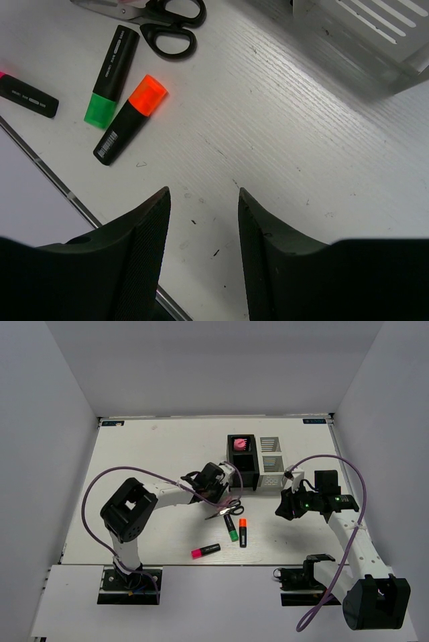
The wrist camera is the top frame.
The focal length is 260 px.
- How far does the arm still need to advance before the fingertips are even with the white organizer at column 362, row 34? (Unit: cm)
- 11.4 centimeters
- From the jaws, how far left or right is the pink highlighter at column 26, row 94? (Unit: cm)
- 20.9 centimeters left
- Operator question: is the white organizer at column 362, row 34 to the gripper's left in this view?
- No
